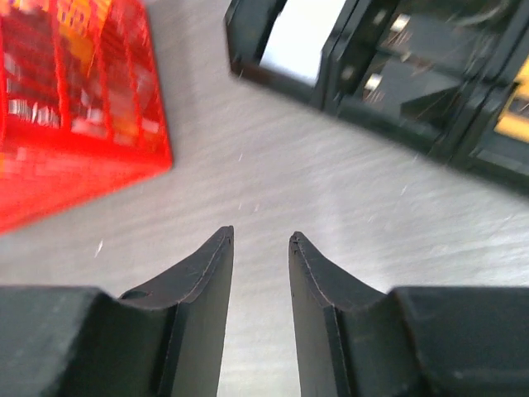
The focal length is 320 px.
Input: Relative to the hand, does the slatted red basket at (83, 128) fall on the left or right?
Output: Left.
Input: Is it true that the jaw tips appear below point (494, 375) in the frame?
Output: No.
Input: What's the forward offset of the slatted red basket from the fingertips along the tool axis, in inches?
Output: 5.9 in.
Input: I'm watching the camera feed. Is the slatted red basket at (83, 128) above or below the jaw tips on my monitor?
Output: Above.
